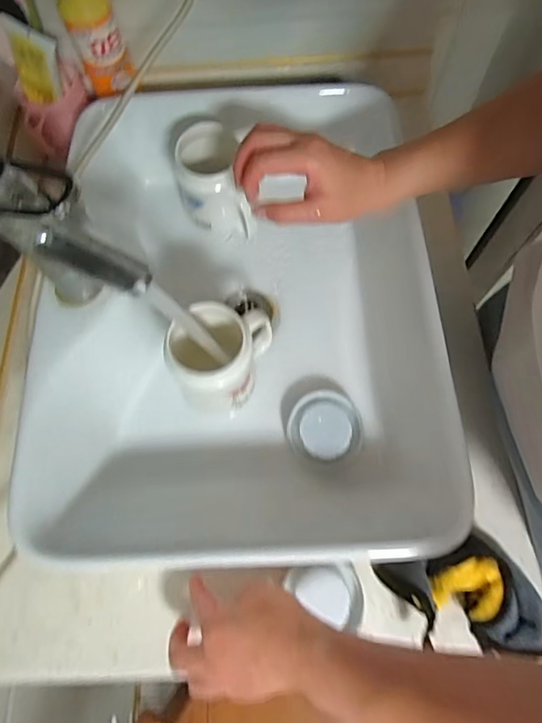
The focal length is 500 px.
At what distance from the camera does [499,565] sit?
48.7 centimetres

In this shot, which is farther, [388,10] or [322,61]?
[322,61]

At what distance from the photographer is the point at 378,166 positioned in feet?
1.282

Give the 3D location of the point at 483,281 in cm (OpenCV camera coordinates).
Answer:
(54.1, -22.3, 125.4)

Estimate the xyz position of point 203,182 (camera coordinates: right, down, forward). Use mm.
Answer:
(-67, -186, 477)

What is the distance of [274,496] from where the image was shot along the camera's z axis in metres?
0.494

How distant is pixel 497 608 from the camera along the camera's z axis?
1.542 feet

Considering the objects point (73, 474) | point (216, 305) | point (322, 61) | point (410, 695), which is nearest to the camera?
point (410, 695)

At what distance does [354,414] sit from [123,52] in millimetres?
494

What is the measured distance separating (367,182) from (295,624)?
345mm

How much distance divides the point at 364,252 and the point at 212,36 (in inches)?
13.85

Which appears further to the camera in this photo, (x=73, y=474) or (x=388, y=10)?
(x=388, y=10)

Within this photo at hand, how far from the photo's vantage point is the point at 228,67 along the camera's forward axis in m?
0.631

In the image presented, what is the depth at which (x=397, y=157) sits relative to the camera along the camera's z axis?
1.291ft

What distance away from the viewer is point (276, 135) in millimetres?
384

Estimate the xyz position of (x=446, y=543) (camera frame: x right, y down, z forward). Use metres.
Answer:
(0.132, 0.127, 0.413)

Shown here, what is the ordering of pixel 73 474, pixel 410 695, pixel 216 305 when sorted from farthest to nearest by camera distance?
1. pixel 73 474
2. pixel 216 305
3. pixel 410 695

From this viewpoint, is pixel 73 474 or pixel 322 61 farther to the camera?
pixel 322 61

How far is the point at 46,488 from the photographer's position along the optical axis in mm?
473

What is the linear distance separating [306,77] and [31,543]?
63.6cm

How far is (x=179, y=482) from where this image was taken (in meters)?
0.514

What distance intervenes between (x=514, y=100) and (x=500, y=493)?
0.377 m
